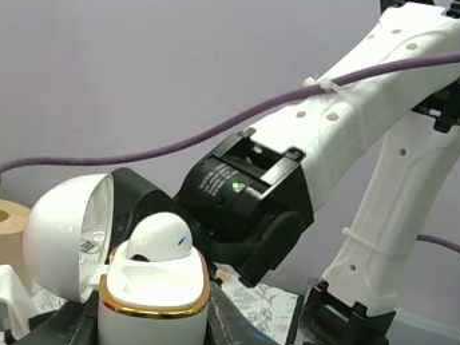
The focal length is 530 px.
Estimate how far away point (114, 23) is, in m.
0.826
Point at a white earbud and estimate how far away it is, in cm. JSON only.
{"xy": [161, 238], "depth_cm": 12.6}
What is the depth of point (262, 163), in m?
0.352
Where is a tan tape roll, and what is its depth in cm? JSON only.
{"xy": [3, 218], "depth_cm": 67.9}
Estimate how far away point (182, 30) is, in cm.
79.3
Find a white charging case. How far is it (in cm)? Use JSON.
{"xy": [155, 302], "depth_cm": 11.0}
